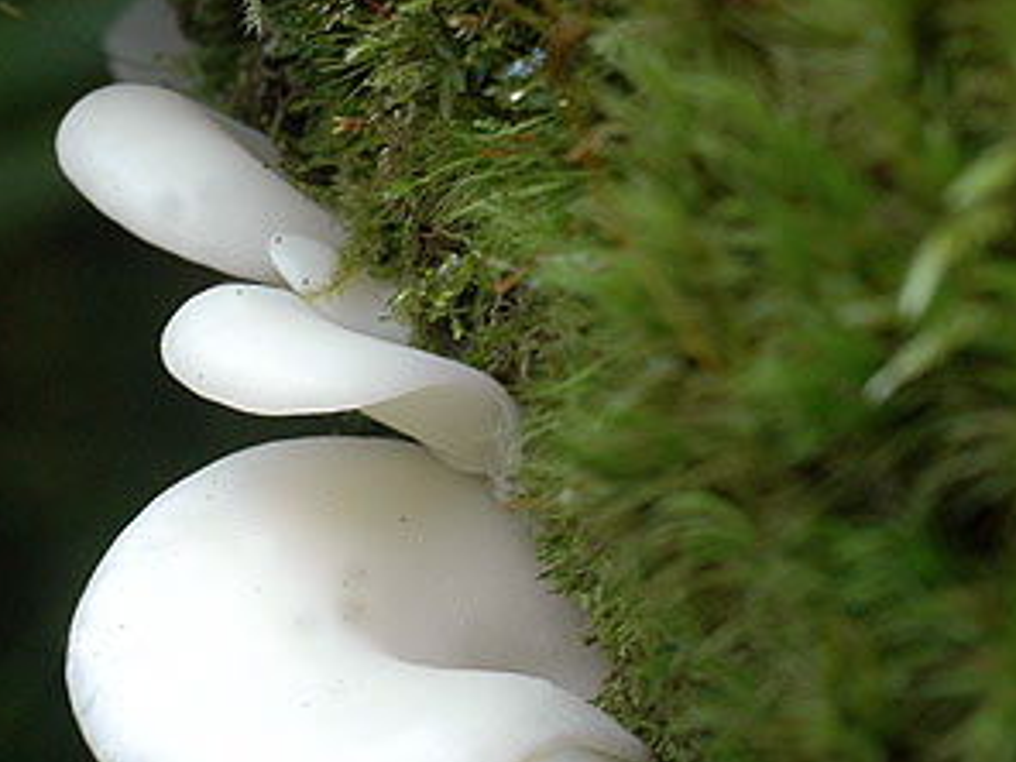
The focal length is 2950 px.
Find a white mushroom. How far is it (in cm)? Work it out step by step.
Location: (331, 647)
Edges: (70, 640), (598, 660)
Span in pixels = √((598 − 70)² + (660 − 640)²) = 528 px
True span ≈ 4.5 cm
Depth = focal length × true span / span in pixels = 2950 × 4.5 / 528 = 25.1 cm
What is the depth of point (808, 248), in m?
0.204
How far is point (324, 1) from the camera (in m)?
0.272
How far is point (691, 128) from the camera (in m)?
0.212
